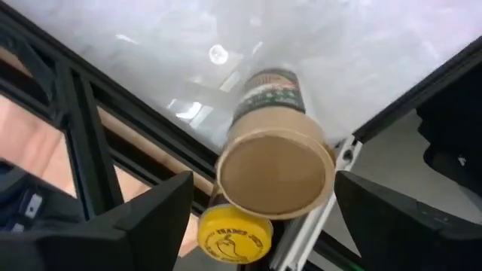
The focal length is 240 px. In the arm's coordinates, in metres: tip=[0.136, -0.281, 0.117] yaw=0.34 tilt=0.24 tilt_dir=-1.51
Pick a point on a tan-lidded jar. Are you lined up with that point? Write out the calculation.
Tan-lidded jar: pixel (276, 165)
Spot straight below the gripper: (265, 160)
Offset right in the picture ≈ 0.006 m
Offset up in the picture ≈ -0.003 m
Picture right, in the arm's axes = (cos(yaw), sin(yaw)) = (cos(0.34), sin(0.34)) = (0.943, 0.333)
Picture up, in the arm's axes = (-sin(yaw), cos(yaw)) = (-0.333, 0.943)
Move = offset right × picture right + offset up × picture up = 0.006 × (0.943, 0.333) + (-0.003) × (-0.333, 0.943) = (0.007, -0.001) m
Target = tip + move = (0.136, -0.281) + (0.007, -0.001) = (0.143, -0.282) m
Length of the move = √(0.007² + (-0.001)²) = 0.007 m
Lined up (within 0.02 m)? 0.007 < 0.02, so yes
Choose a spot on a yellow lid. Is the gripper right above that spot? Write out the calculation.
Yellow lid: pixel (235, 233)
Spot straight below the gripper: (265, 160)
Offset right in the picture ≈ -0.016 m
Offset up in the picture ≈ -0.053 m
Picture right, in the arm's axes = (cos(yaw), sin(yaw)) = (cos(0.34), sin(0.34)) = (0.943, 0.333)
Picture up, in the arm's axes = (-sin(yaw), cos(yaw)) = (-0.333, 0.943)
Move = offset right × picture right + offset up × picture up = -0.016 × (0.943, 0.333) + (-0.053) × (-0.333, 0.943) = (0.003, -0.055) m
Target = tip + move = (0.136, -0.281) + (0.003, -0.055) = (0.139, -0.336) m
Length of the move = √(0.003² + (-0.055)²) = 0.055 m
Lined up (within 0.02 m)? 0.055 ≥ 0.02, so no
